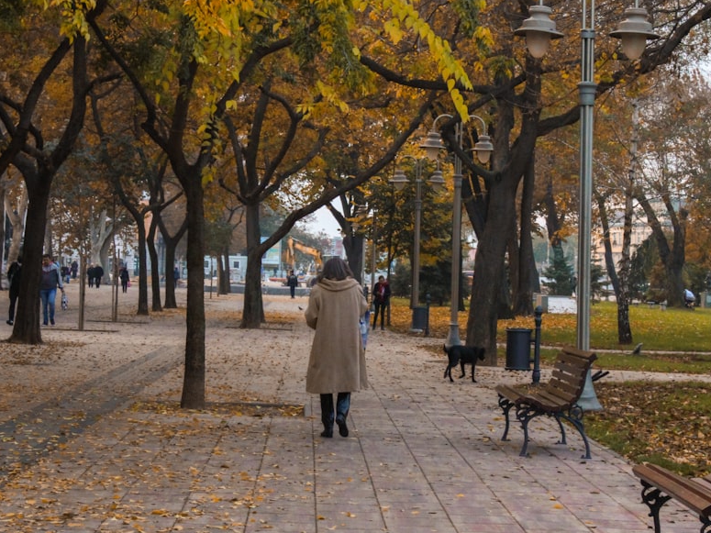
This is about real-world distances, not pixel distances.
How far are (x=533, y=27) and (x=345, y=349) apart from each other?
169 inches

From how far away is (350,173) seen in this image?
4349cm

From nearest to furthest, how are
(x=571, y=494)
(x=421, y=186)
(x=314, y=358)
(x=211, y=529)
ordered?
(x=211, y=529)
(x=571, y=494)
(x=314, y=358)
(x=421, y=186)

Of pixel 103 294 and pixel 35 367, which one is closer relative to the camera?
pixel 35 367

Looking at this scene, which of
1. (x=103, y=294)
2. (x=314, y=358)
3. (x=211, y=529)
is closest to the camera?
(x=211, y=529)

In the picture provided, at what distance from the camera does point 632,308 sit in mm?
58938

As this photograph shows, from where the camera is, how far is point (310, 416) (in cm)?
1343

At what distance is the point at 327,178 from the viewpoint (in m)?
40.9

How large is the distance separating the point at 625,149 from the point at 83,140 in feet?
52.5

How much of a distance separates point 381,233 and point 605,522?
104ft

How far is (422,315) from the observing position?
34.3 m

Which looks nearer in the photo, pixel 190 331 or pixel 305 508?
pixel 305 508

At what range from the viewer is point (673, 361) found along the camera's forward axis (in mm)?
25303

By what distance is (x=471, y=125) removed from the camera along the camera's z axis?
31.5 meters

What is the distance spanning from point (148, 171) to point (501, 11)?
2016cm

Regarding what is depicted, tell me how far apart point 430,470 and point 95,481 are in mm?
2613

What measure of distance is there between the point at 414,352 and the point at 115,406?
12.9 m

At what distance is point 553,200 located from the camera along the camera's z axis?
54.4 m

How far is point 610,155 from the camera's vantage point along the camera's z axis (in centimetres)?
4329

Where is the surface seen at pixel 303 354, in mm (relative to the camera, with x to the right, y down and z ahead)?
(-1011, 1703, 24054)

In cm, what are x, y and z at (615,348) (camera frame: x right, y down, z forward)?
(623, 196, 2976)

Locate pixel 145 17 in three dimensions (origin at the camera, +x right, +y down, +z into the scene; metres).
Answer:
(-2.86, -3.39, 16.95)

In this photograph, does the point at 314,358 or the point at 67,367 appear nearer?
the point at 314,358
